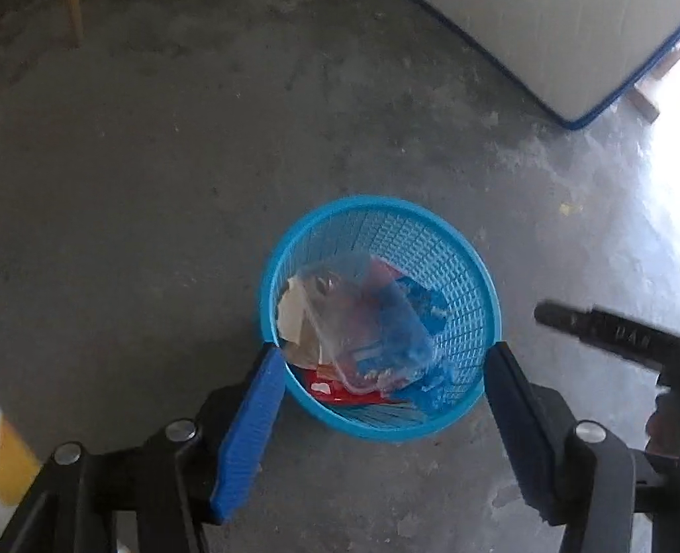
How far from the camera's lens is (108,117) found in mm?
590

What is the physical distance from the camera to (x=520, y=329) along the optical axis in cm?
64.7

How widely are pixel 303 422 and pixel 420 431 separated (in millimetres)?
207

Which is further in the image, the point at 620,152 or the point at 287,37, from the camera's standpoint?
the point at 620,152

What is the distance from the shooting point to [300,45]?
2.441 feet

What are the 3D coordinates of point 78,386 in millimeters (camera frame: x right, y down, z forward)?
(-357, 151, 454)

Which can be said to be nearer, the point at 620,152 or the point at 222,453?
the point at 222,453

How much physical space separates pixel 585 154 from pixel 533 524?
2.848 ft

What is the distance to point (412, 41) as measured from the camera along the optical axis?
83.9 cm

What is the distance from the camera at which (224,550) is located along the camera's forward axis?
1.419 feet

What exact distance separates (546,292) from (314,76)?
60.7cm

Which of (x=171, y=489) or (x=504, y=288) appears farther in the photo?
(x=504, y=288)

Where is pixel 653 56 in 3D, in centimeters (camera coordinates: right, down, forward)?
(69.5, -49.2, 60.8)

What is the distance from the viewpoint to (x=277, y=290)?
1.252 feet

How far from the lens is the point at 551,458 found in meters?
0.072

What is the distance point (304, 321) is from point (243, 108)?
43.9cm

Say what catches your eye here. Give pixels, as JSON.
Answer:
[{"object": "round blue mesh basket", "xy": [373, 205]}, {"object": "clear plastic container", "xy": [373, 331]}]

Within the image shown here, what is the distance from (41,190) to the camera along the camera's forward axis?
520 millimetres
